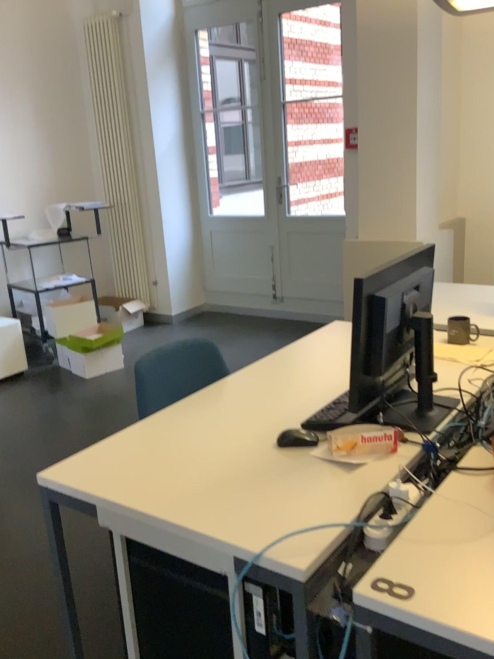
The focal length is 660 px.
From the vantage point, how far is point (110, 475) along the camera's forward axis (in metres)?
1.66

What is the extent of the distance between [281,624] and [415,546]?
1.18ft

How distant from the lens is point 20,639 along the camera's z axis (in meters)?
2.18

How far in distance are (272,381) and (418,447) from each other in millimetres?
666

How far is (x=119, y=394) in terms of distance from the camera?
428 centimetres

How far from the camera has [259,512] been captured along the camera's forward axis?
4.76 ft

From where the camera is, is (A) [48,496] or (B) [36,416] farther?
(B) [36,416]

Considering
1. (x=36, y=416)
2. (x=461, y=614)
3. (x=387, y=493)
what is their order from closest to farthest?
(x=461, y=614)
(x=387, y=493)
(x=36, y=416)

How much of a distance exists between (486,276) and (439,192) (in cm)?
63

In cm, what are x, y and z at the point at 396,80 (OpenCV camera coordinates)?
(77, -128, 340)

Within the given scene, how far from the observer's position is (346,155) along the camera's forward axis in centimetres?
363

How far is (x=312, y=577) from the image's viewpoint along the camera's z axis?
4.16ft

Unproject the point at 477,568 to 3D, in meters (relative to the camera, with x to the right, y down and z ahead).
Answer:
(0.42, 0.44, 1.21)

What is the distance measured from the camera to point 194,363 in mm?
2279

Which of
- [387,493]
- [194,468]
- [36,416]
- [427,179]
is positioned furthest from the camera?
[36,416]

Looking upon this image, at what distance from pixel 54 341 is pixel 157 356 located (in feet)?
9.22

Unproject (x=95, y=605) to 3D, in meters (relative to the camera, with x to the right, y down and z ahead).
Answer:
(-0.52, 0.95, 2.30)

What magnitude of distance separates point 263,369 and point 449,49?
278cm

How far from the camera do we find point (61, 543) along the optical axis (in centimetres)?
185

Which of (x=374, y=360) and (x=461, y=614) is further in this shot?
(x=374, y=360)

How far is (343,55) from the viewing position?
3.46 m

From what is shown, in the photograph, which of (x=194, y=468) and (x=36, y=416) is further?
(x=36, y=416)

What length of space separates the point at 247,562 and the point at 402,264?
942 millimetres
